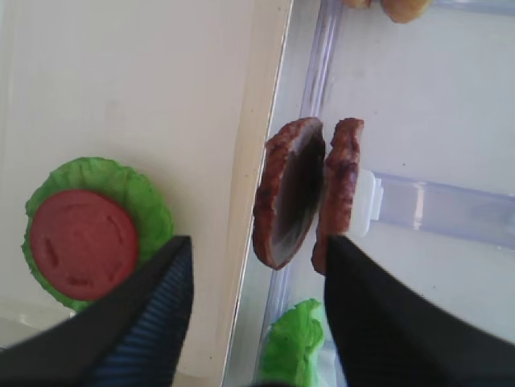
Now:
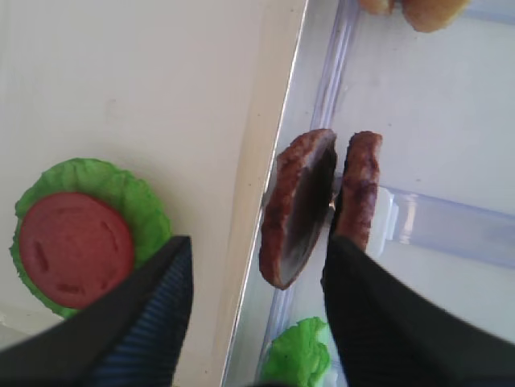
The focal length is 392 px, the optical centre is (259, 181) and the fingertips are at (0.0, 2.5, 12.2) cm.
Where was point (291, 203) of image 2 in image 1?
[279, 185]
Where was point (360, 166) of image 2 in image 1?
[342, 148]
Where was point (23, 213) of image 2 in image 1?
[33, 211]
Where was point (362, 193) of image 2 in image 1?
[343, 172]
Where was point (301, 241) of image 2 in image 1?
[293, 225]
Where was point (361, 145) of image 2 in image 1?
[344, 130]
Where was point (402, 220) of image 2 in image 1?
[390, 203]
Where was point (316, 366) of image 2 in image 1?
[311, 341]
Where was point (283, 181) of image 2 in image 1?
[271, 165]
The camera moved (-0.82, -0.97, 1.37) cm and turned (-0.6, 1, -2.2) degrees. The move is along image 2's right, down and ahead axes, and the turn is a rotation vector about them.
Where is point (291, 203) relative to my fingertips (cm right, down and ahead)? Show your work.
Same point in image 1: (279, 185)
Lens distortion: small
With the camera's turn undone = (279, 185) rotated by (0.6, -1, 2.2) degrees = (272, 182)
Disparity in y = 182 - 203 = -21 px
Pixels from centre = 182 - 181 = 1 px
Depth = (focal length × move down - pixels from centre × move ahead) / disparity = (392 × (-0.97) - 1 × 1.37) / (-21) = (-380.24 - 1.37) / (-21) = -381.61 / (-21) = 18.2 cm
Right of the camera = (x - centre x) × depth / focal length = (291 - 259) × 18.2 / 392 = 1.5 cm
Down from the camera = (y - centre y) × depth / focal length = (203 - 181) × 18.2 / 392 = 1.0 cm
Offset = (right, down, depth) - fingertips = (1.5, 1.0, 18.2) - (0.0, 2.5, 12.2) = (1.5, -1.5, 6.0) cm
Would the fingertips close on that exact spot? no
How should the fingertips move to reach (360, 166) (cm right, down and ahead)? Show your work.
Same point in image 1: (342, 148)
Lens distortion: small
With the camera's turn undone = (342, 148) rotated by (0.6, -1, 2.2) degrees = (336, 147)
Disparity in x = 336 - 360 = -24 px
Pixels from centre = 336 - 259 = 77 px
Depth = (focal length × move right - pixels from centre × move ahead) / disparity = (392 × (-0.82) - 77 × 1.37) / (-24) = (-321.44 - 105.49) / (-24) = -426.93 / (-24) = 17.8 cm
Right of the camera = (x - centre x) × depth / focal length = (360 - 259) × 17.8 / 392 = 4.6 cm
Down from the camera = (y - centre y) × depth / focal length = (166 - 181) × 17.8 / 392 = -0.7 cm
Offset = (right, down, depth) - fingertips = (4.6, -0.7, 17.8) - (0.0, 2.5, 12.2) = (4.6, -3.2, 5.6) cm
Would the fingertips close on that exact spot? no
